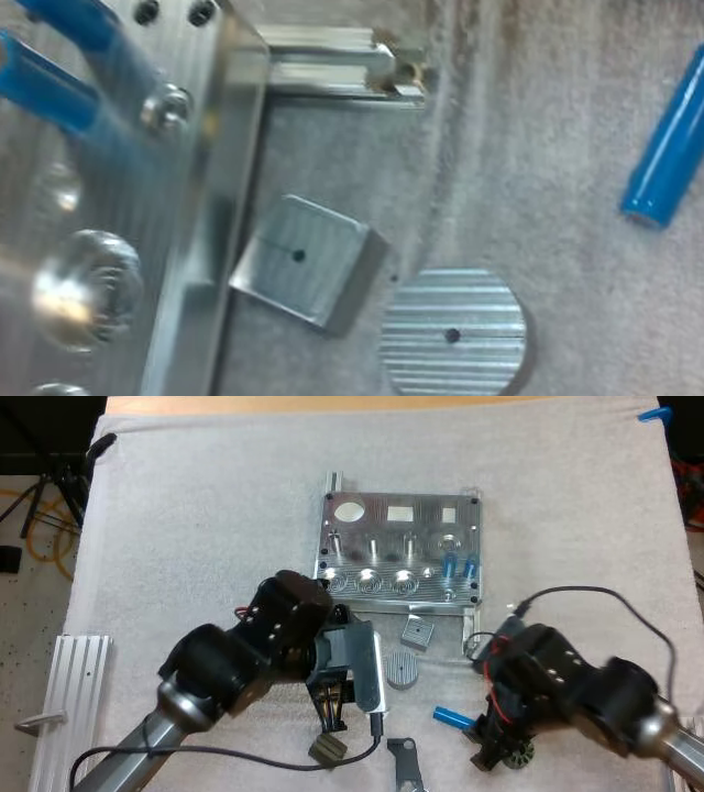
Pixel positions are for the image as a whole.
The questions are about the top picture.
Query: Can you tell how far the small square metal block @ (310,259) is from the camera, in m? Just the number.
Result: 0.318
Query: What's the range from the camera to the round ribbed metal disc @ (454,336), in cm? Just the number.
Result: 29.8
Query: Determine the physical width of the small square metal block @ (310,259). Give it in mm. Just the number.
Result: 46
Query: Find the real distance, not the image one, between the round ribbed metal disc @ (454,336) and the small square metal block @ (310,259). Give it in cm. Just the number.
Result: 5.9
